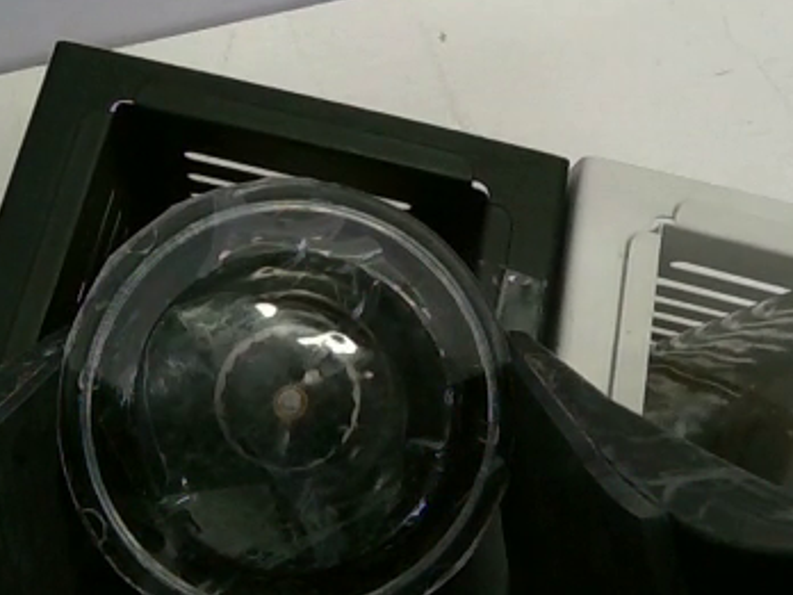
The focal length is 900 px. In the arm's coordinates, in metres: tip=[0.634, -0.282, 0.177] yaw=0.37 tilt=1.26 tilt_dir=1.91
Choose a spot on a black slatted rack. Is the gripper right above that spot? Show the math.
Black slatted rack: at (301, 158)
Where the gripper would land: (297, 348)
Error right in the image: about 0.002 m
Error up in the image: about 0.043 m
Image right, in the arm's axes = (cos(yaw), sin(yaw)) = (cos(0.37), sin(0.37)) = (0.932, 0.362)
Image up, in the arm's axes = (-sin(yaw), cos(yaw)) = (-0.362, 0.932)
Move = error right * image right + error up * image up = 0.002 * (0.932, 0.362) + 0.043 * (-0.362, 0.932) = (-0.014, 0.041) m
Goal = tip + move = (0.634, -0.282) + (-0.014, 0.041) = (0.620, -0.241) m
Length of the move = sqrt((-0.014)^2 + 0.041^2) = 0.043 m
Lined up (within 0.02 m)? 0.043 >= 0.02, so no
